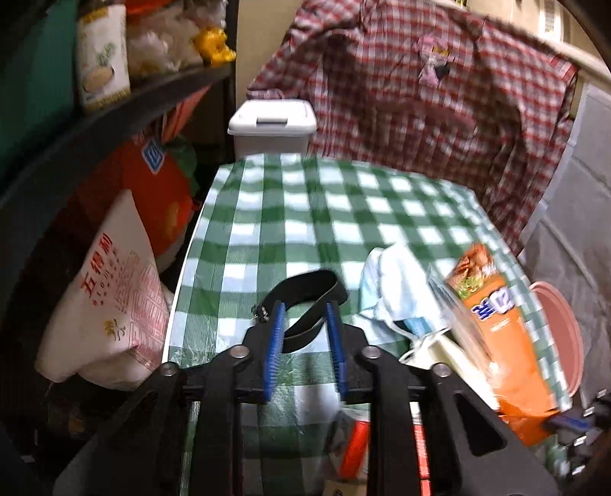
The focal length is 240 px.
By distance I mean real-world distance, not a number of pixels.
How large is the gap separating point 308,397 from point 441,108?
676mm

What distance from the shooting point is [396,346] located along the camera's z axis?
0.584 ft

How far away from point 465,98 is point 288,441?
0.741 metres

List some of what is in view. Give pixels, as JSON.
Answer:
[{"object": "black band", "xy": [306, 290]}]

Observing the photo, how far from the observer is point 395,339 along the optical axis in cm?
18.2

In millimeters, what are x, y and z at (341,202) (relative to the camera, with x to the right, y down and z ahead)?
(46, -60, 301)

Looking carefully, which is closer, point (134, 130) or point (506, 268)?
point (134, 130)

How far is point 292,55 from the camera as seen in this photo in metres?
0.450

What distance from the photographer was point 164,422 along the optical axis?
41mm

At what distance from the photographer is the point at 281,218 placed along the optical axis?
26.7cm

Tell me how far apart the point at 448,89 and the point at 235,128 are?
548 mm

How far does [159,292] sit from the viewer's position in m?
0.309

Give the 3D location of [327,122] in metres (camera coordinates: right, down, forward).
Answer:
(0.061, -0.368, 0.614)

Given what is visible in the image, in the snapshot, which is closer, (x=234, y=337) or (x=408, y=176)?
(x=234, y=337)

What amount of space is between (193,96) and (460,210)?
0.516m

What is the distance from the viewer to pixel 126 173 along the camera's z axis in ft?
0.834

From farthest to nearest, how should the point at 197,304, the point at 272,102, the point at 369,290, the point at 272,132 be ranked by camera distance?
the point at 272,102, the point at 272,132, the point at 369,290, the point at 197,304

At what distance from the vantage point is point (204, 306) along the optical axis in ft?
0.603
